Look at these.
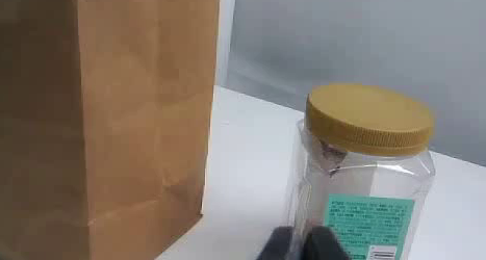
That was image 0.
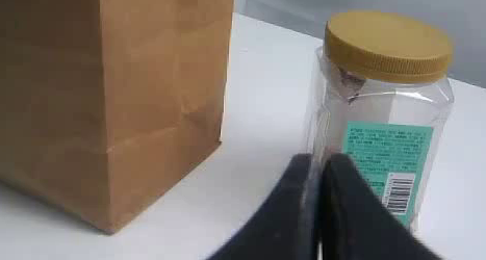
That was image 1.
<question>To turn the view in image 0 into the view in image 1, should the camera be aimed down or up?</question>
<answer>down</answer>
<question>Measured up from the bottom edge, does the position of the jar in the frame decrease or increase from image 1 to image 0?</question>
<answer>decrease</answer>
